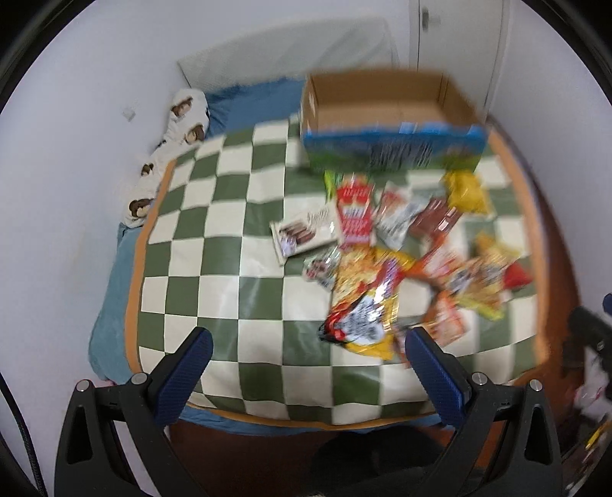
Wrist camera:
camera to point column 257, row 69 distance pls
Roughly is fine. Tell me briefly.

49 in from the camera.

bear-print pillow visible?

Yes

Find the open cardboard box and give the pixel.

column 386, row 107

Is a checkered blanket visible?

Yes

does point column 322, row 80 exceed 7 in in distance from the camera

Yes

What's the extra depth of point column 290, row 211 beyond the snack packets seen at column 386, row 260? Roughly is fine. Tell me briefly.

It's 3 in deeper.

